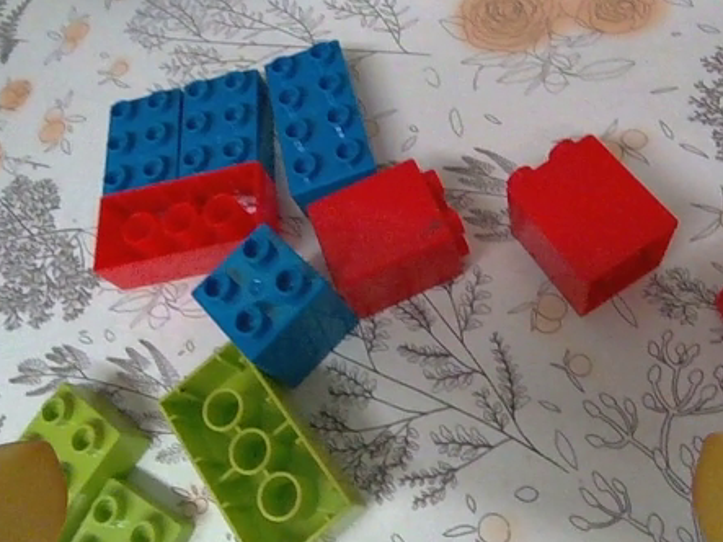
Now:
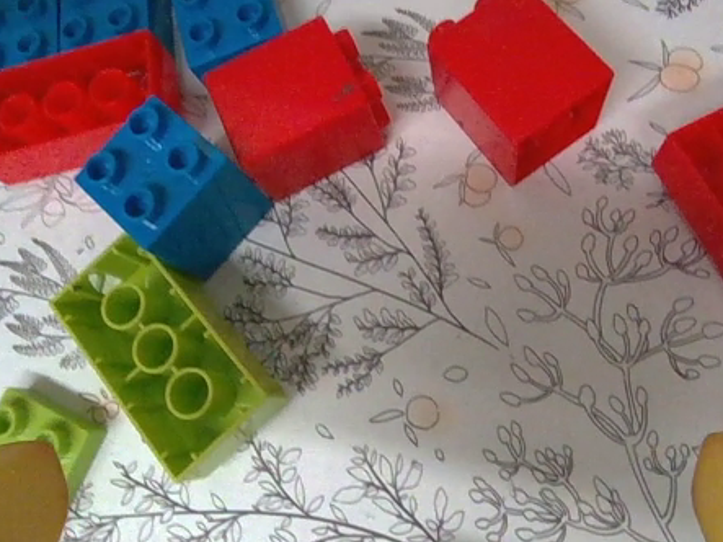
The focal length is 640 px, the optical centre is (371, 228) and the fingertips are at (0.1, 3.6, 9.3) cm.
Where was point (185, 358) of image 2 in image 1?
[277, 463]
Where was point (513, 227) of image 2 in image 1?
[582, 355]
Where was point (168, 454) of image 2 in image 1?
out of view
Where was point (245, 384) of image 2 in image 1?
[331, 491]
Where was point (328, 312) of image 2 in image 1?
[407, 426]
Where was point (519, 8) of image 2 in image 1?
[590, 160]
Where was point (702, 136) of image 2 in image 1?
out of view
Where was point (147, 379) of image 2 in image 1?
[240, 480]
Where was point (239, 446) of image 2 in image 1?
out of view
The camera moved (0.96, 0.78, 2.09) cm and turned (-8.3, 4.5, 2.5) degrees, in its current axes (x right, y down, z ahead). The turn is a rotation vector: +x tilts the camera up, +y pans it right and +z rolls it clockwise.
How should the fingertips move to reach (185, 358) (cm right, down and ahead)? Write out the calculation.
In image 1: (277, 463)
Lens distortion: small
With the camera's turn undone = (277, 463) rotated by (8.3, -4.5, -2.5) degrees = (238, 370)
Shift in x = 238 - 185 = 53 px
Pixels from centre = 238 - 371 = -133 px
Depth = (focal length * move right - pixels from centre * move ahead) / shift = (640 * 0.96 - (-133) * 2.09) / 53 = (614.4 - (-277.97)) / 53 = 892.37 / 53 = 16.8 cm
Right of the camera = (x - centre x) * depth / focal length = (185 - 371) * 16.8 / 640 = -4.9 cm
Down from the camera = (y - centre y) * depth / focal length = (358 - 228) * 16.8 / 640 = 3.4 cm
Offset = (right, down, depth) - fingertips = (-4.9, 3.4, 16.8) - (0.1, 3.6, 9.3) = (-5.0, -0.2, 7.5) cm
Would the fingertips close on that exact spot? no
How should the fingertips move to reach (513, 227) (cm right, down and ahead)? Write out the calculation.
In image 1: (582, 355)
Lens distortion: small
With the camera's turn undone = (582, 355) rotated by (8.3, -4.5, -2.5) degrees = (528, 251)
Shift in y = 251 - 227 = 24 px
Pixels from centre = 251 - 228 = 23 px
Depth = (focal length * move down - pixels from centre * move ahead) / shift = (640 * 0.78 - 23 * 2.09) / 24 = (499.2 - 48.07) / 24 = 451.13 / 24 = 18.8 cm
Right of the camera = (x - centre x) * depth / focal length = (513 - 371) * 18.8 / 640 = 4.2 cm
Down from the camera = (y - centre y) * depth / focal length = (227 - 228) * 18.8 / 640 = 0.0 cm
Offset = (right, down, depth) - fingertips = (4.2, 0.0, 18.8) - (0.1, 3.6, 9.3) = (4.1, -3.6, 9.5) cm
Would the fingertips close on that exact spot? no
